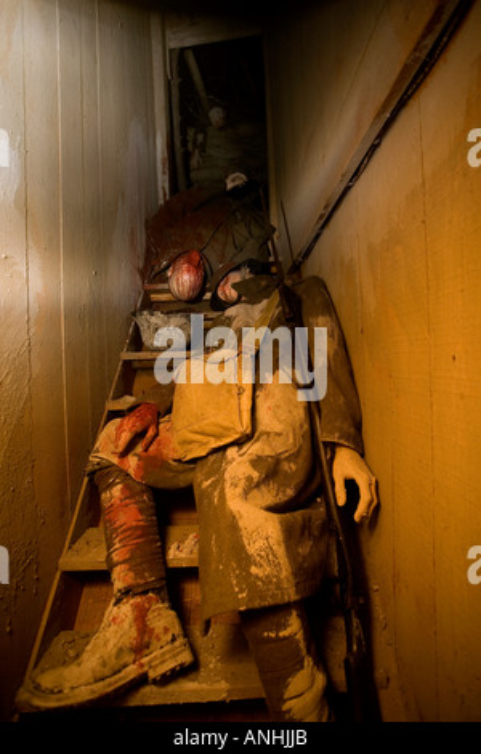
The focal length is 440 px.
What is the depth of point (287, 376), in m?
1.218
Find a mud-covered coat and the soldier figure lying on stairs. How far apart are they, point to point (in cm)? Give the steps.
Mud-covered coat: at (262, 480), depth: about 106.6 cm
Soldier figure lying on stairs: at (234, 522), depth: about 101.8 cm
Difference across the image: about 10.8 cm
Depth difference = 106.6 - 101.8 = 4.8 cm
Straight-line distance = sqrt(difference across the image^2 + depth difference^2) = sqrt(10.8^2 + 4.8^2) = 11.8 cm
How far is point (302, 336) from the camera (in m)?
1.298
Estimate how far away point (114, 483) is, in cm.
127.1
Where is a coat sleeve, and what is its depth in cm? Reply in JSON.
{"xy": [337, 368], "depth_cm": 121.1}
